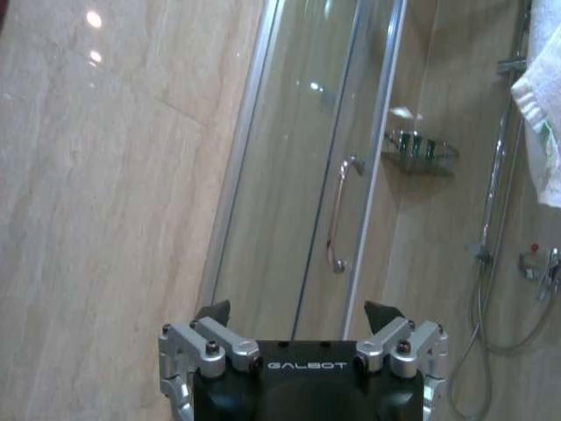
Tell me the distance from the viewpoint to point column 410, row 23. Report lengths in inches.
49.4 inches
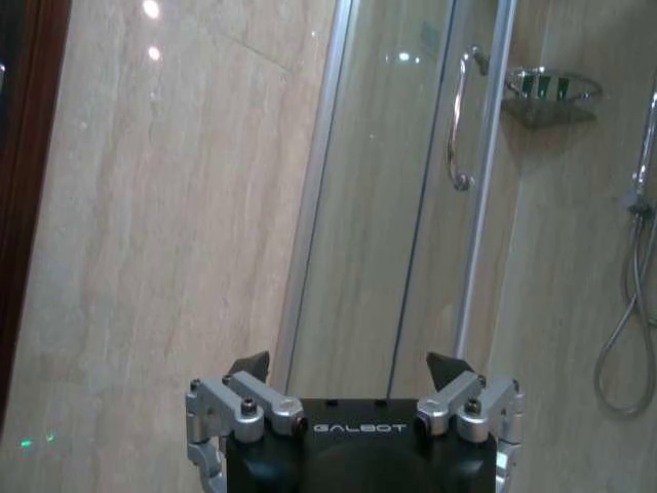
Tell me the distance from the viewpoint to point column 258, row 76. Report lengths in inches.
29.9 inches
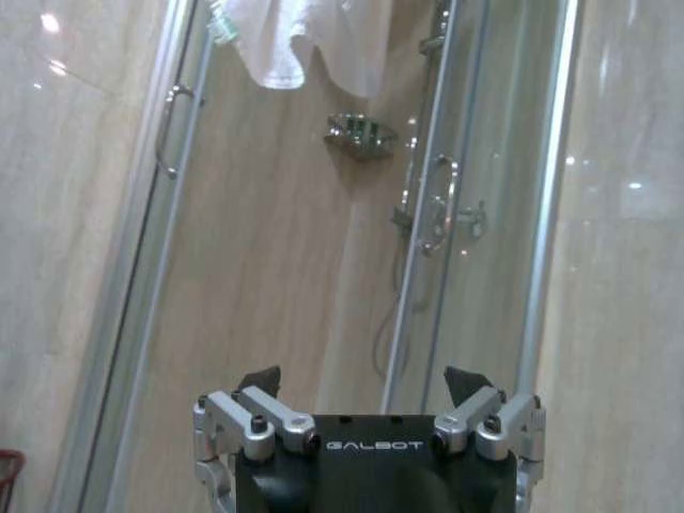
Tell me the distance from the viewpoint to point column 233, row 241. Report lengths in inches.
50.5 inches
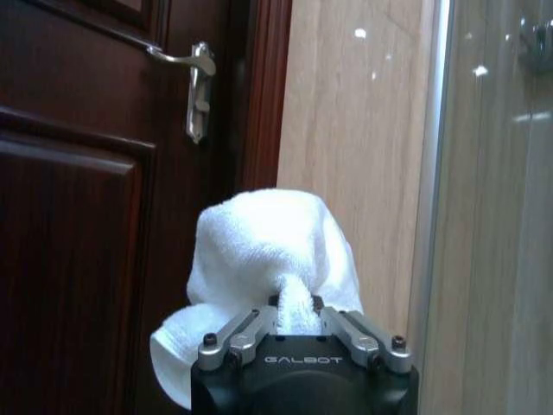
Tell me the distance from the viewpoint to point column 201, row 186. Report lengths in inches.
22.0 inches
